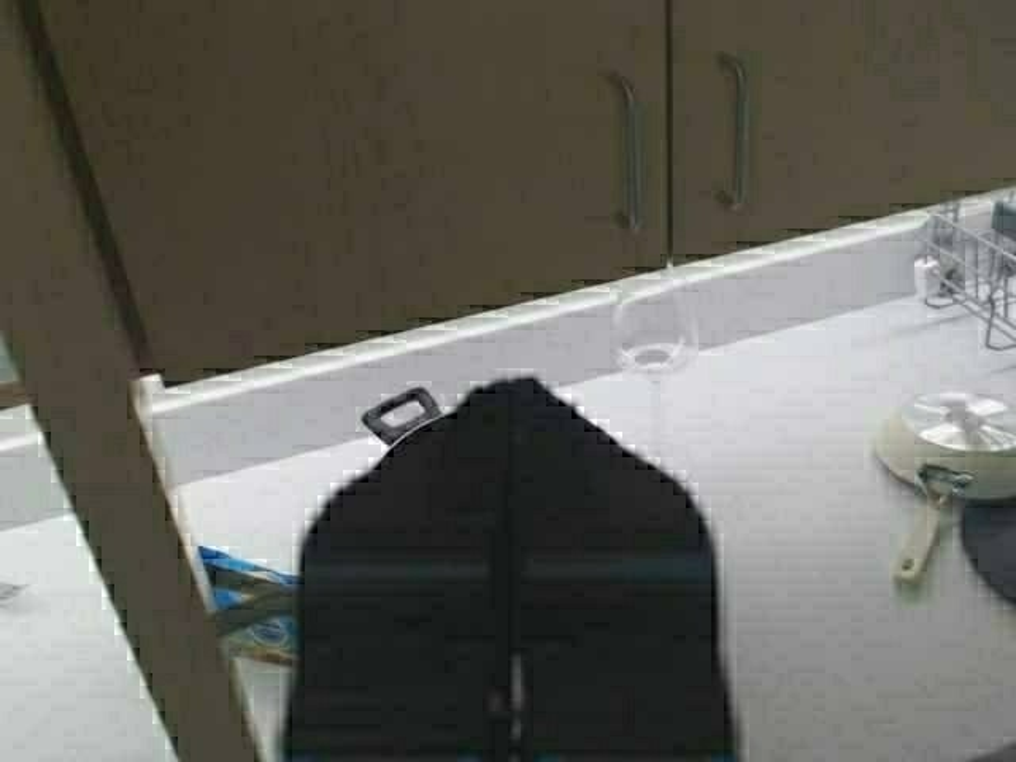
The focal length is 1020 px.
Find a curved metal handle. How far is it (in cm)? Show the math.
Position in the image: (629, 218)
Opposite edges: (622, 75), (634, 232)
Span in the image = √((634 - 622)² + (232 - 75)²) = 157 px
True span ≈ 10.5 cm
Distance from the camera = focal length · true span / span in the image = 1020 · 10.5 / 157 = 68.2 cm
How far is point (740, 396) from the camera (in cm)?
108.9
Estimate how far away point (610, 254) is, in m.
0.699
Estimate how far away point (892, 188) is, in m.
0.751
